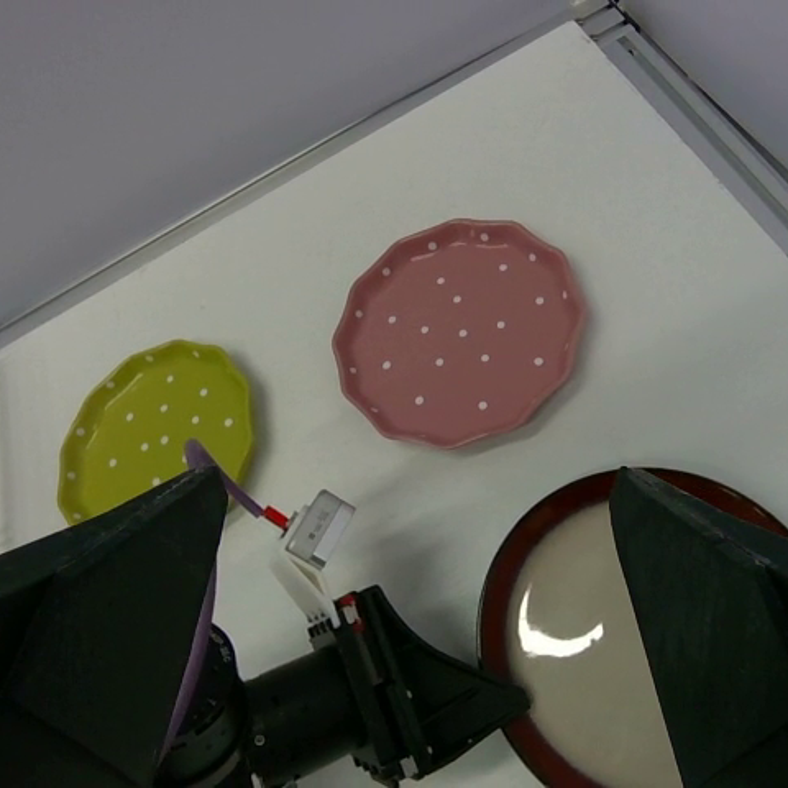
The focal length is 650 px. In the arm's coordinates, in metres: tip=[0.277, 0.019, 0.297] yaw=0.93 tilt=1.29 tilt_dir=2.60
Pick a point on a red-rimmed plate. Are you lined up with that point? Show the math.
Red-rimmed plate: pixel (567, 609)
Where the gripper would land if lowered straight down: (568, 606)
Gap right in the picture ≈ 0.000 m
Gap up in the picture ≈ -0.003 m
Picture right, in the arm's axes = (cos(yaw), sin(yaw)) = (cos(0.93), sin(0.93)) = (0.598, 0.802)
Picture up, in the arm's axes = (-sin(yaw), cos(yaw)) = (-0.802, 0.598)
Move = gap right × picture right + gap up × picture up = 0.000 × (0.598, 0.802) + (-0.003) × (-0.802, 0.598) = (0.002, -0.002) m
New position = tip + move = (0.277, 0.019) + (0.002, -0.002) = (0.279, 0.017) m
Distance to move = √(0.002² + (-0.002)²) = 0.003 m
Lined up (within 0.02 m)? 0.003 < 0.02, so yes
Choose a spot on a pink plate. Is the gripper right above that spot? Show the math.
Pink plate: pixel (460, 329)
Where the gripper would land if lowered straight down: (568, 606)
Gap right in the picture ≈ -0.063 m
Gap up in the picture ≈ 0.208 m
Picture right, in the arm's axes = (cos(yaw), sin(yaw)) = (cos(0.93), sin(0.93)) = (0.598, 0.802)
Picture up, in the arm's axes = (-sin(yaw), cos(yaw)) = (-0.802, 0.598)
Move = gap right × picture right + gap up × picture up = -0.063 × (0.598, 0.802) + 0.208 × (-0.802, 0.598) = (-0.204, 0.074) m
New position = tip + move = (0.277, 0.019) + (-0.204, 0.074) = (0.073, 0.093) m
Distance to move = √((-0.204)² + 0.074²) = 0.217 m
Lined up (within 0.02 m)? 0.217 ≥ 0.02, so no
